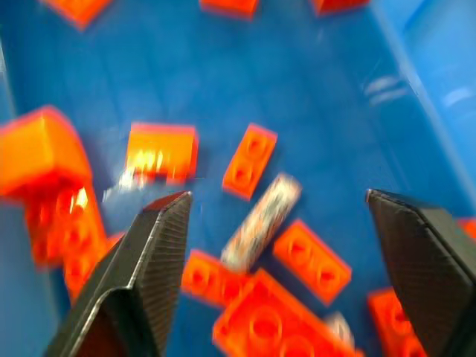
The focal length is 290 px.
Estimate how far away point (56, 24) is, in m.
0.167
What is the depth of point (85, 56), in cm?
16.2
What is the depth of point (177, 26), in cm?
16.8
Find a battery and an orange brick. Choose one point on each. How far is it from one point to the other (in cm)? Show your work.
Battery: at (242, 251), depth ≈ 13.4 cm
Orange brick: at (300, 249), depth ≈ 13.4 cm
Offset in the image plane ≈ 2.7 cm
Depth offset = 13.4 - 13.4 = 0.0 cm
Total distance = sqrt(offset in the image plane^2 + depth offset^2) = sqrt(2.7^2 + 0.0^2) = 2.7 cm
